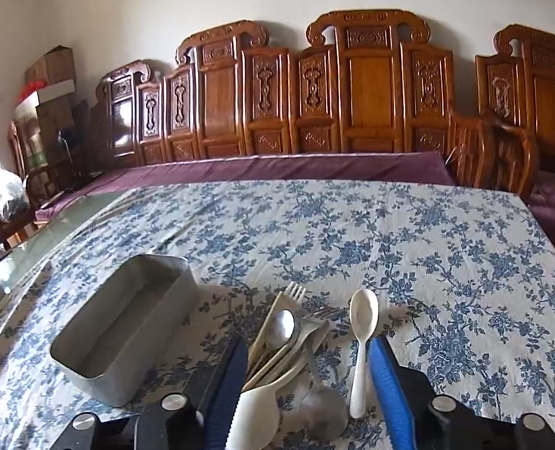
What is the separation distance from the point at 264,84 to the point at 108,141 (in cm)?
111.6

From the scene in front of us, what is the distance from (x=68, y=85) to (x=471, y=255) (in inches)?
92.93

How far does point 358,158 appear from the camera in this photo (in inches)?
46.14

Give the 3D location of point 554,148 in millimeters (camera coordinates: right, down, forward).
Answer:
(1143, -378, 915)

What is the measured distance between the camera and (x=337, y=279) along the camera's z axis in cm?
40.6

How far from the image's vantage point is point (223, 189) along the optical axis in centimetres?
77.1

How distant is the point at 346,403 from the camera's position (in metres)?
0.25

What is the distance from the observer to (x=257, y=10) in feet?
4.12

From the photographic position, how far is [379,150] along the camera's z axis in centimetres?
124.3

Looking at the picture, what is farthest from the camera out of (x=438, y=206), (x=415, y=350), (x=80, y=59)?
(x=80, y=59)

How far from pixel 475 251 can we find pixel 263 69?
4.083 feet

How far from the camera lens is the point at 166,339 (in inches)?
13.39

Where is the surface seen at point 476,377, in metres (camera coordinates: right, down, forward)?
(0.194, 0.145, 0.234)

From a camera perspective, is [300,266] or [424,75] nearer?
[300,266]

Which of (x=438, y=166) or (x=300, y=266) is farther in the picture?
(x=438, y=166)

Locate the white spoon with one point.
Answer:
(362, 355)

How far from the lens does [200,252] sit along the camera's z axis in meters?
0.52

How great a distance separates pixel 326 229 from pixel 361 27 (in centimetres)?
106.9
